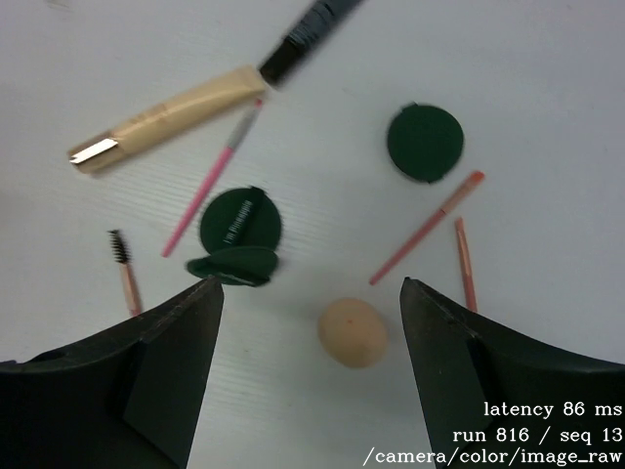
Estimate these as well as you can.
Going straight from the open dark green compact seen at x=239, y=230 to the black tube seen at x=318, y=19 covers 0.14m.
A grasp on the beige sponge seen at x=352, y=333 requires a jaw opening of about 0.04m.
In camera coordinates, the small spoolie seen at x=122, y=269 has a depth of 0.24m.
